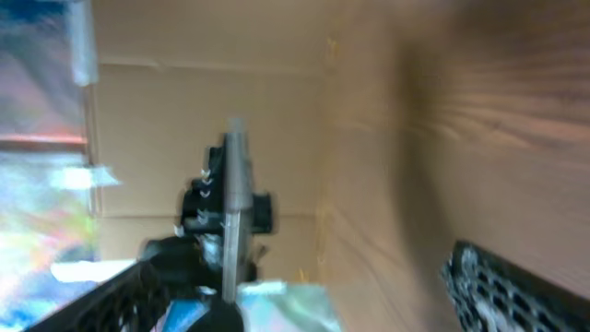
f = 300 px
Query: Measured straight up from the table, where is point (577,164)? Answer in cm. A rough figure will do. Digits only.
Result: 0
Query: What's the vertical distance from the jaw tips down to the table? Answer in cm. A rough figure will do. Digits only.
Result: 19
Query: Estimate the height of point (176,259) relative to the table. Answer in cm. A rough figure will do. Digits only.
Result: 29
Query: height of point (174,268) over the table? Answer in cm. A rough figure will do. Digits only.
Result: 29
